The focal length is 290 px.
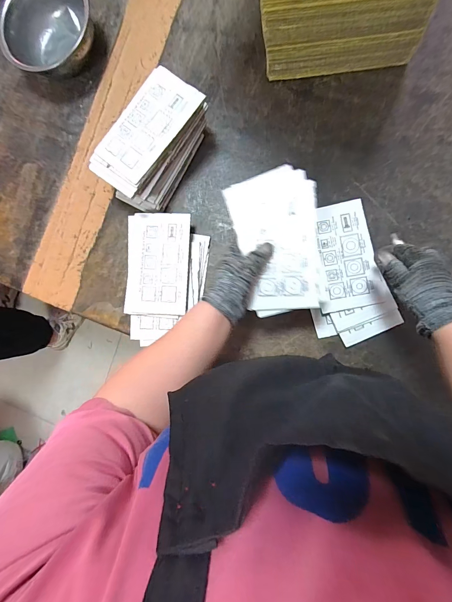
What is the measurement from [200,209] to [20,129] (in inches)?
15.90

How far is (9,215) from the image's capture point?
0.572 metres

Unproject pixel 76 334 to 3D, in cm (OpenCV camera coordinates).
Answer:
(-70.1, 15.8, 138.0)

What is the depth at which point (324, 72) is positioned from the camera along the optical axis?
1.584 ft

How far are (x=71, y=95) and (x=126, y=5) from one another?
0.197 meters

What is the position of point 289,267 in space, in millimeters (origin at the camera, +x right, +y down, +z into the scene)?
(84, -45, 392)

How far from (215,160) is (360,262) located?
29.8 cm

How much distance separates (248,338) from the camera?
48.6 centimetres

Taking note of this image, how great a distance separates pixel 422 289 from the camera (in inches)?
13.10

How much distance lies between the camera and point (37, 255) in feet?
1.832

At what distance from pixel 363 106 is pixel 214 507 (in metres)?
0.583

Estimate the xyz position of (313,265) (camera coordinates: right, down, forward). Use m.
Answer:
(0.116, -0.046, 0.388)

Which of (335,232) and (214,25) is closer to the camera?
(335,232)

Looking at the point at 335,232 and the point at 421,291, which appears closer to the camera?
the point at 421,291

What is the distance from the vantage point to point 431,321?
321 mm

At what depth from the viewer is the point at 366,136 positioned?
474 mm

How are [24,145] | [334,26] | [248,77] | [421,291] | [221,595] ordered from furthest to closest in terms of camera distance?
[24,145], [248,77], [334,26], [421,291], [221,595]

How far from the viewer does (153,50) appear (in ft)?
1.767

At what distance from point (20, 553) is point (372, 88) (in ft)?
2.200

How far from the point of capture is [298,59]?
46.3cm

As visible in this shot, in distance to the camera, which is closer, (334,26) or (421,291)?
(421,291)

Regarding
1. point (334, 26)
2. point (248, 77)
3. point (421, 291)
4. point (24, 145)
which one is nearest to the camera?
point (421, 291)

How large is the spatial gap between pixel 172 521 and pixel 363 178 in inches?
20.29
